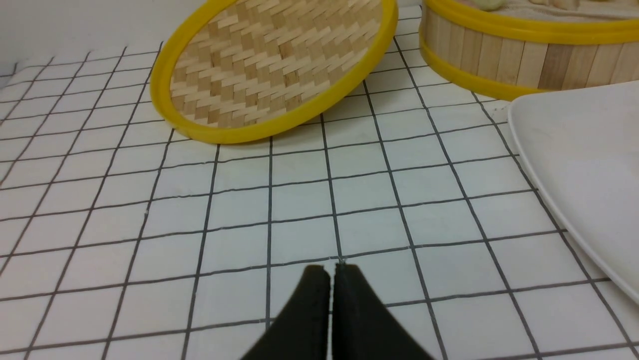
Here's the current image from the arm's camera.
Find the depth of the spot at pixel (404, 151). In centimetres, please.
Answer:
36.8 cm
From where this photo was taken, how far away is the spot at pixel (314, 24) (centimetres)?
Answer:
47.7 cm
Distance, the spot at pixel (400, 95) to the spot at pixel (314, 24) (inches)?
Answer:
5.0 in
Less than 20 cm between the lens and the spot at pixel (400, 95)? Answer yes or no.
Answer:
no
